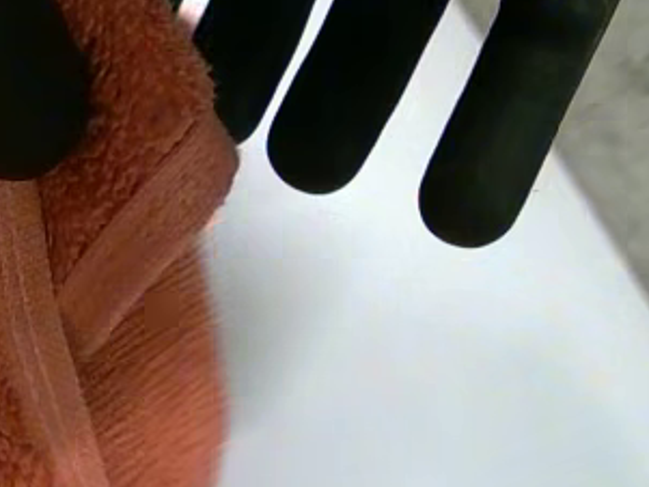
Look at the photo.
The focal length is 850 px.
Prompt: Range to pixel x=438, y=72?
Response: 18 in.

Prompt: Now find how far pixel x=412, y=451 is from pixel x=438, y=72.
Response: 10 in.

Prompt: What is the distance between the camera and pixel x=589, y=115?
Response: 21 in.

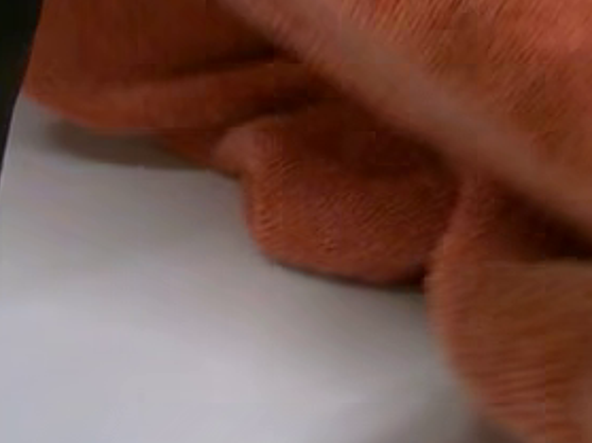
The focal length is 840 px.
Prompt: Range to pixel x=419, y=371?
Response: 11 in.

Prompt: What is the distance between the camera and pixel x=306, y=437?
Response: 10 in.

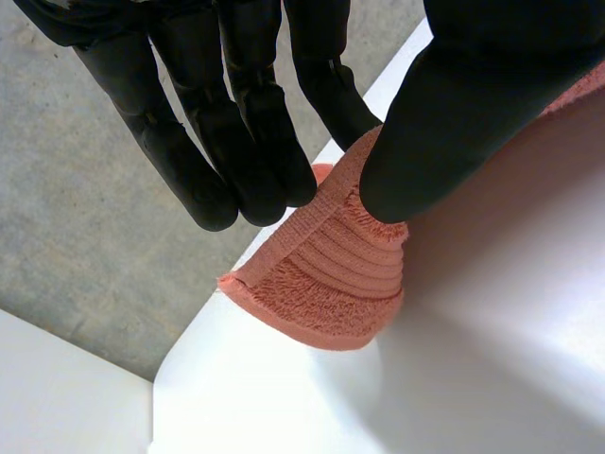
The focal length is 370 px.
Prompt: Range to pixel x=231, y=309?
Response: 20 in.

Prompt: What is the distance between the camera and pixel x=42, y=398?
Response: 16 in.

